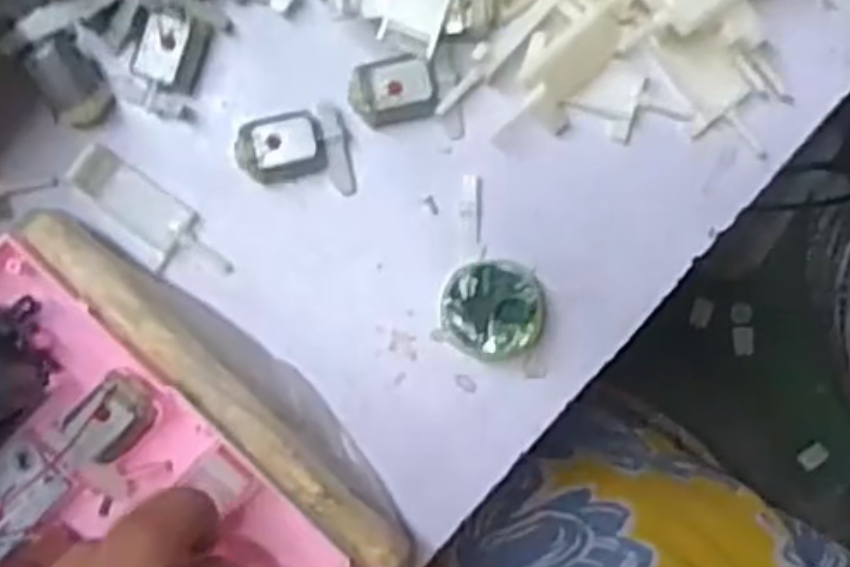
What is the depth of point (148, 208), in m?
0.334
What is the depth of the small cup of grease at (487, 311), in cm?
34.5
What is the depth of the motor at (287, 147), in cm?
33.8
